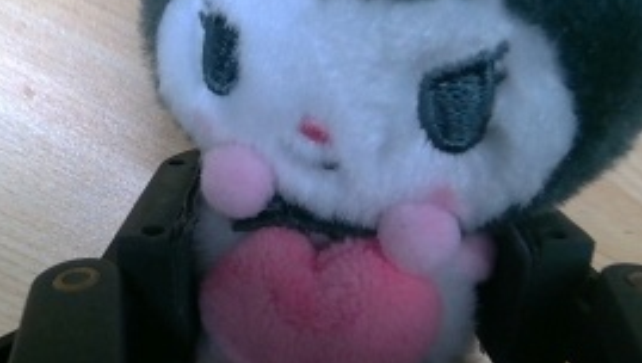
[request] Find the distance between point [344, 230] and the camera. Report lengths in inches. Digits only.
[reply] 2.6
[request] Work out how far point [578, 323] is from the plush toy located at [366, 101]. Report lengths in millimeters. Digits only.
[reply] 47
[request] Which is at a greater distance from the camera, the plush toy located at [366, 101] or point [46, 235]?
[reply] point [46, 235]
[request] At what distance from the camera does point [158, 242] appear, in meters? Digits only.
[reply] 0.068
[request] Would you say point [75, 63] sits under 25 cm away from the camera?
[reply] yes
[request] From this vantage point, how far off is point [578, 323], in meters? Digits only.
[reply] 0.077
